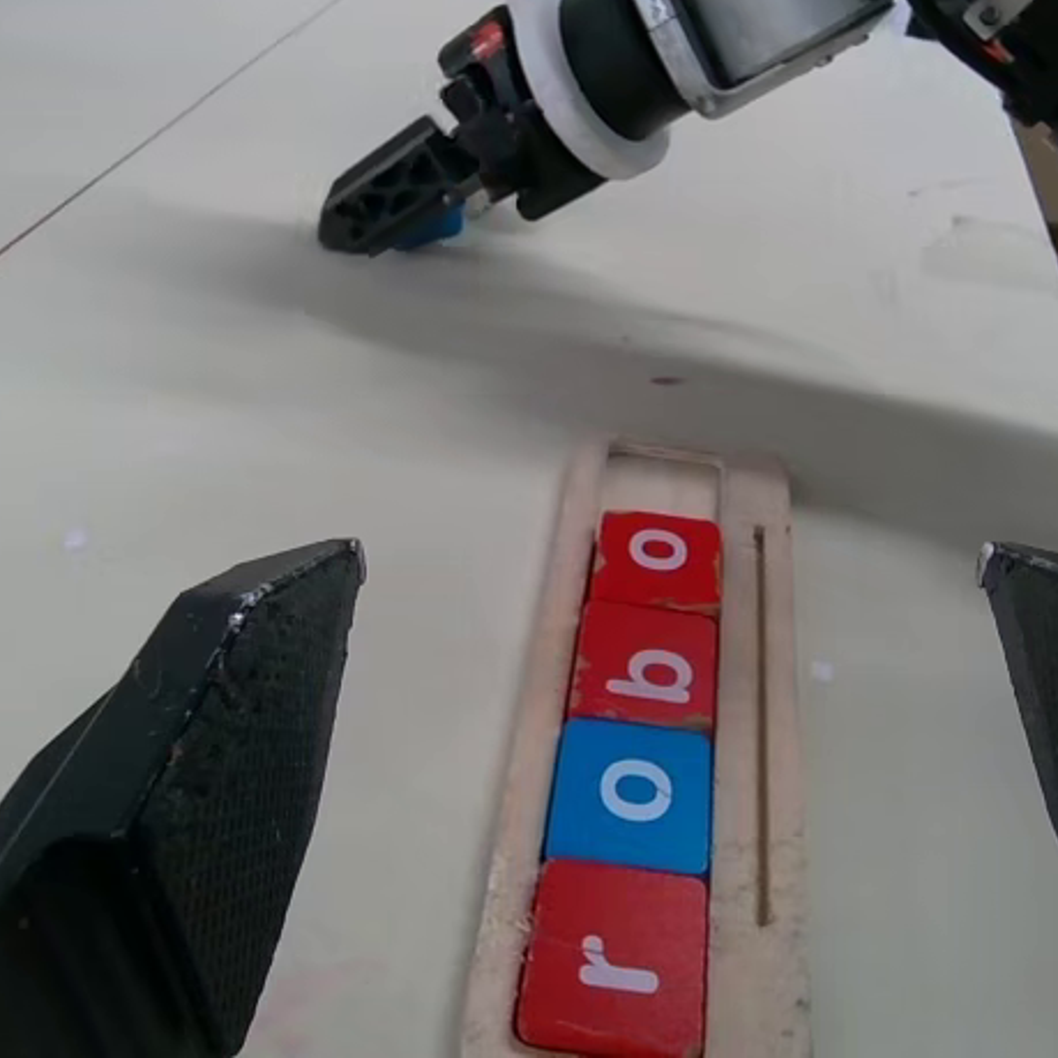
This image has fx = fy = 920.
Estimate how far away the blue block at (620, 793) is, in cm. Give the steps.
Real size ≈ 3.1 cm
Endpoints: (553, 785), (711, 805)
Size in pixels = sqrt((711 - 553)^2 + (805 - 785)^2) = 159 px
Distance = focal length * real size / size in pixels = 920 * 3.1 / 159 = 17.9 cm
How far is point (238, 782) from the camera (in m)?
0.070
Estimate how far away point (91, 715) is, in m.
0.067
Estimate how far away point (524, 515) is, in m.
0.246
